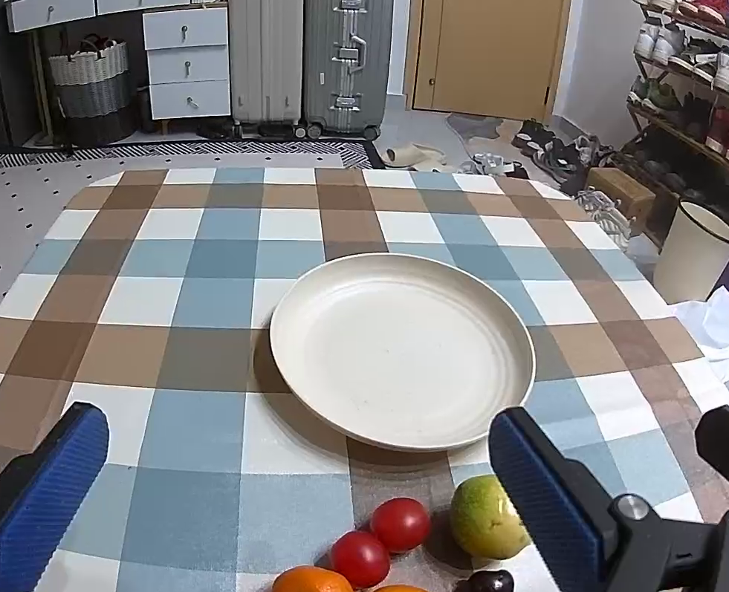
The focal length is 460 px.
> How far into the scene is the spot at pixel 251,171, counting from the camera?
It's about 0.612 meters away.
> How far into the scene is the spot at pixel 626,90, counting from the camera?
It's about 2.121 meters away.
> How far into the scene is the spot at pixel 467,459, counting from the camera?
It's about 0.303 meters away.
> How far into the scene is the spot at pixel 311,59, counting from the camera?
It's about 1.782 meters away.
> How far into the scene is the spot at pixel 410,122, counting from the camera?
It's about 2.415 meters away.
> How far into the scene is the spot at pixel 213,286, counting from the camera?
It's about 0.412 meters away.
